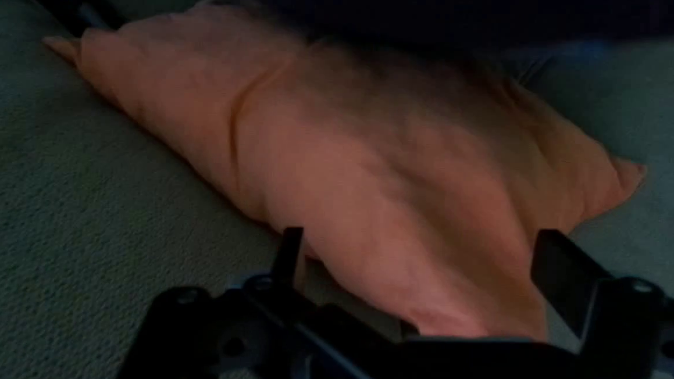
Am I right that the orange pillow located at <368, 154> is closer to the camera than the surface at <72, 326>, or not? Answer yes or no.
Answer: no
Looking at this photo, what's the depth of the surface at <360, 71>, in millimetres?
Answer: About 268 millimetres.
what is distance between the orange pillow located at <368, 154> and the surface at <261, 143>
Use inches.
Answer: Roughly 2.6 inches in a straight line.
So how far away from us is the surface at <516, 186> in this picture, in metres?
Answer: Roughly 0.247 metres from the viewpoint.
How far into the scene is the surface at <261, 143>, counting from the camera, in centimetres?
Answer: Around 25.9 centimetres.
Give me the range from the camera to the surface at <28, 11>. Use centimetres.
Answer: 36.0 centimetres from the camera.
